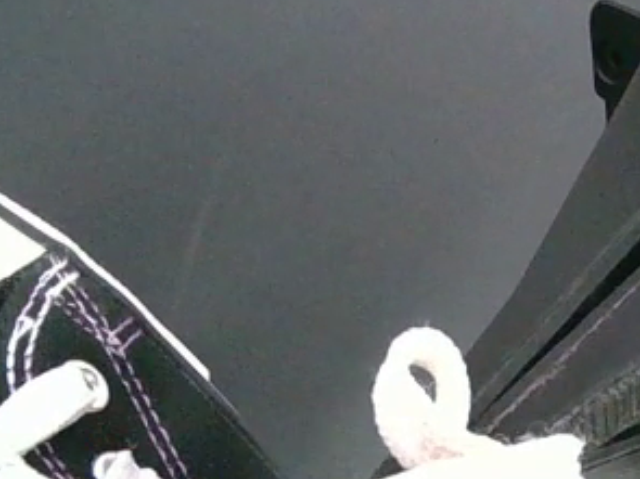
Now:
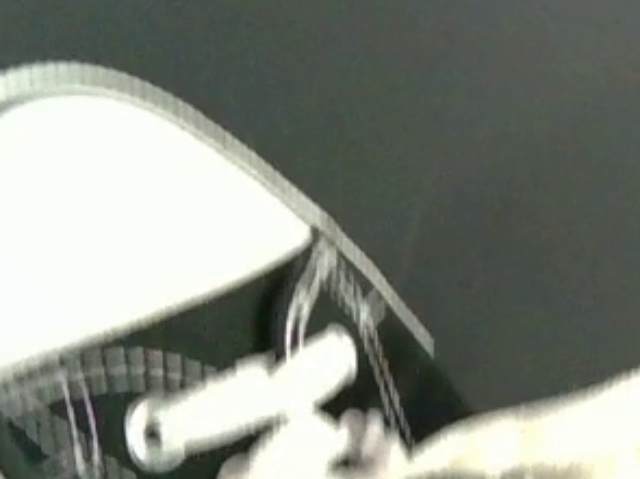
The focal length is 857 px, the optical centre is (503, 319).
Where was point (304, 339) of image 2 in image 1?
[27, 372]
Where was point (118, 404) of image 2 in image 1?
out of view
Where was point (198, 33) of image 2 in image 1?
out of view
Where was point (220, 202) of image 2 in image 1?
out of view
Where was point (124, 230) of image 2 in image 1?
out of view
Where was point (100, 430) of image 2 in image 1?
out of view
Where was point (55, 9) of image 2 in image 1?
out of view
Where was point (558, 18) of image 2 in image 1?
out of view
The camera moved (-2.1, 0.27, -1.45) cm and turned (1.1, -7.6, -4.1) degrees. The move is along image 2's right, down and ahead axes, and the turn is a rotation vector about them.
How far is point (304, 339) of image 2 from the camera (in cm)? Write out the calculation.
Match in image 1: (27, 372)
Lens distortion: small
With the camera's turn undone = (27, 372) rotated by (-1.1, 7.6, 4.1) degrees = (163, 357)
Parallax in x = 163 - 304 = -141 px
Pixels from centre = 163 - 503 = -340 px
Depth = (focal length * move right - pixels from centre * move ahead) / parallax = (857 * (-2.1) - (-340) * (-1.45)) / (-141) = (-1799.7 - 493) / (-141) = -2292.7 / (-141) = 16.3 cm
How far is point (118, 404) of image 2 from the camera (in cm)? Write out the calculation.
Match in image 1: out of view, so can't triangulate
Depth ~ 13.2 cm
